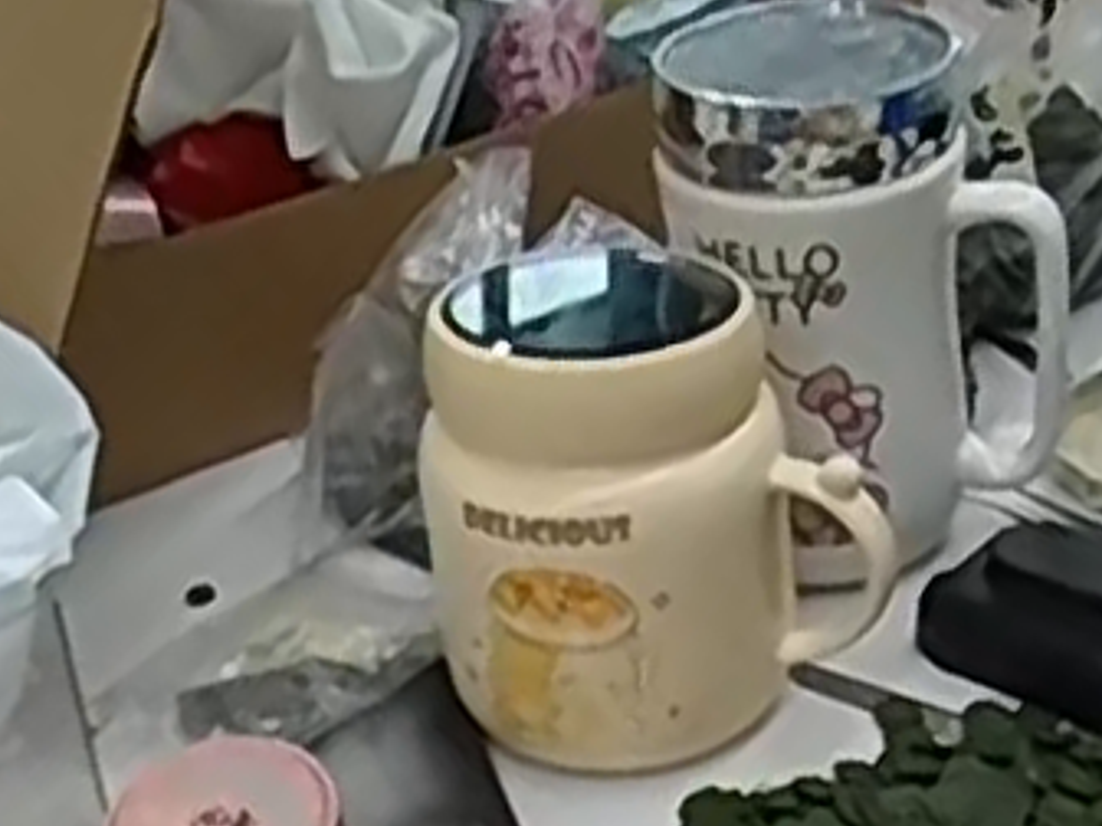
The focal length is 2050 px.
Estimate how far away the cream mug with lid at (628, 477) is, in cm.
48.3
